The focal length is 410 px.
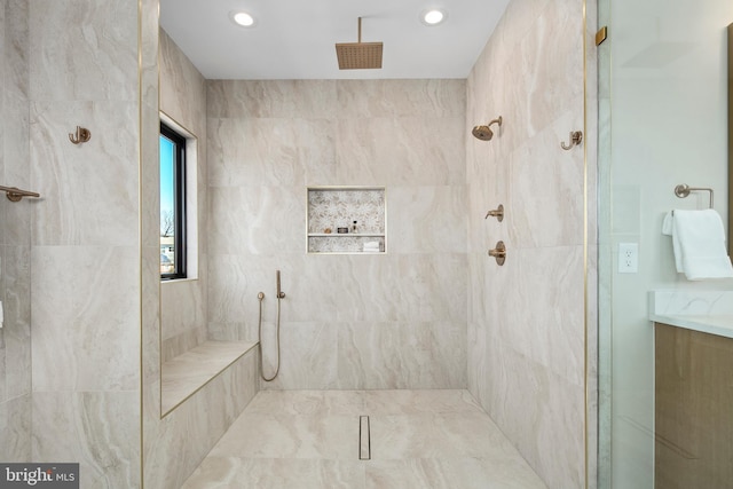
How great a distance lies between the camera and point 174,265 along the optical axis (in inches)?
121

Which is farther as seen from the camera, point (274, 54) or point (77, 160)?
point (274, 54)

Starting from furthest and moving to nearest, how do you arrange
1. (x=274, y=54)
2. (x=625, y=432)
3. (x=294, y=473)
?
(x=274, y=54) → (x=294, y=473) → (x=625, y=432)

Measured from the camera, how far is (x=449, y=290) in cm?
332

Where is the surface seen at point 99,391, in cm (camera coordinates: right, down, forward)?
(-110, 60, 167)

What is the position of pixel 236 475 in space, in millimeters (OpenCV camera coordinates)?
(-665, 1183, 2072)

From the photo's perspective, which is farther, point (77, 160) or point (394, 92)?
point (394, 92)

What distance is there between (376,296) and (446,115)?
159 centimetres

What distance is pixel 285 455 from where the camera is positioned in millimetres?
2273

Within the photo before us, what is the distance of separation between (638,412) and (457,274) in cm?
199

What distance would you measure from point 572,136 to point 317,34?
1825 mm

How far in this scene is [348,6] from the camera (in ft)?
7.82

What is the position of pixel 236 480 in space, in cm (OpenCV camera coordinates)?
(-65, 118, 203)

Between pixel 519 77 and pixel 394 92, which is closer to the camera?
pixel 519 77

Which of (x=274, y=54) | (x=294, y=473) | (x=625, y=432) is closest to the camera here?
(x=625, y=432)

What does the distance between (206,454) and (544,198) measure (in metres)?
2.26

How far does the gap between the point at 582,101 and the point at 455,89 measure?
190cm

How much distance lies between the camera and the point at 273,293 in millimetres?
3303

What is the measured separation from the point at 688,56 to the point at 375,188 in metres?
2.37

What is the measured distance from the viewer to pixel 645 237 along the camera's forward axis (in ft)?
4.33

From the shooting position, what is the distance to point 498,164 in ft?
8.40

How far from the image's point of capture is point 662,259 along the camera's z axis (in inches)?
49.6

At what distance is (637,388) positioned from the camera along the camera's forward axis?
1.37 metres
